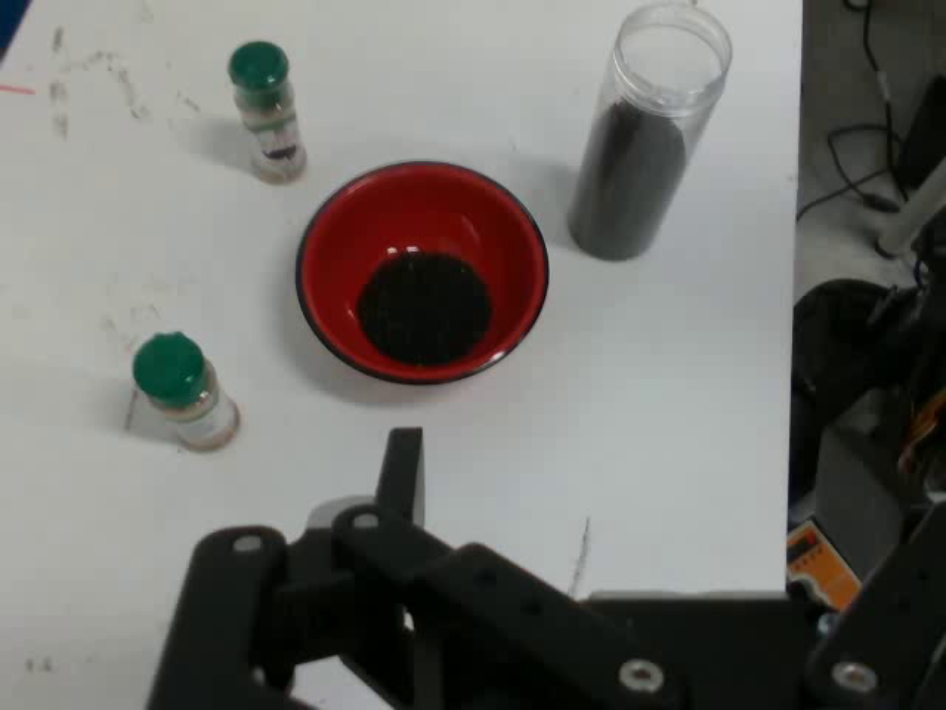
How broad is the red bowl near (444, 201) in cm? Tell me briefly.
Around 15.4 cm, I'd say.
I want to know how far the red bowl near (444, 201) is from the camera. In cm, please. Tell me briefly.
Estimated at 59.1 cm.
